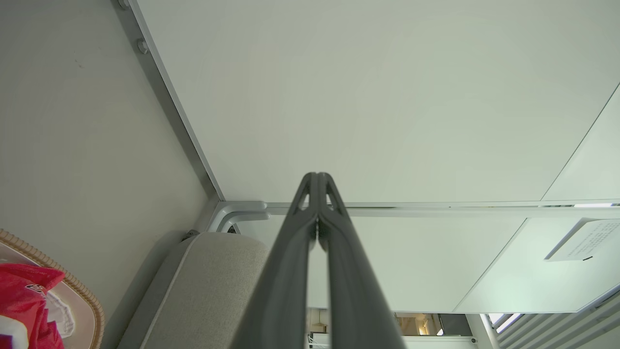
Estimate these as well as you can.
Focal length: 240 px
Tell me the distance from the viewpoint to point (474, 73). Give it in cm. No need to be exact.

Approximately 58 cm.

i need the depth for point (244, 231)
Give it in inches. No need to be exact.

Close to 42 in.

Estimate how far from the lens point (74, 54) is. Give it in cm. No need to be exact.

Close to 48 cm.

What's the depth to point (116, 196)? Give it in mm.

Maybe 578 mm.

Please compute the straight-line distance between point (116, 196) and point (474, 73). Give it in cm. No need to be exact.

It comes to 95 cm.

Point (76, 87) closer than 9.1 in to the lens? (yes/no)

no

